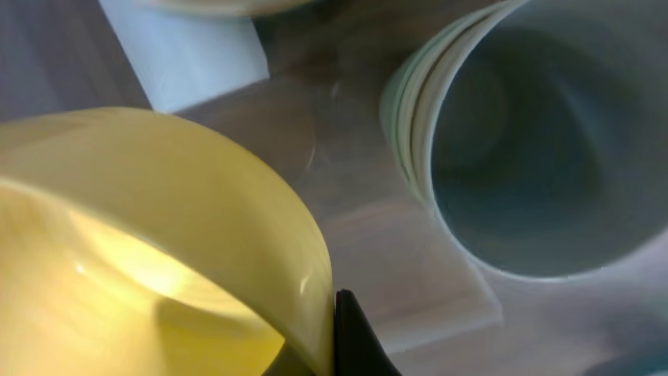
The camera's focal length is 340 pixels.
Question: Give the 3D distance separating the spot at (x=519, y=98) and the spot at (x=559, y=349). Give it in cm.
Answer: 23.0 cm

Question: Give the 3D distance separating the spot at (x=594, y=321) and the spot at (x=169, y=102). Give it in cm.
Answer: 35.5 cm

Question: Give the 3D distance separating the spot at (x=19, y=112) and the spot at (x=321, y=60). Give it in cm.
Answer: 17.8 cm

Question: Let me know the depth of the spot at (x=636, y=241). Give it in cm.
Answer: 9.7 cm

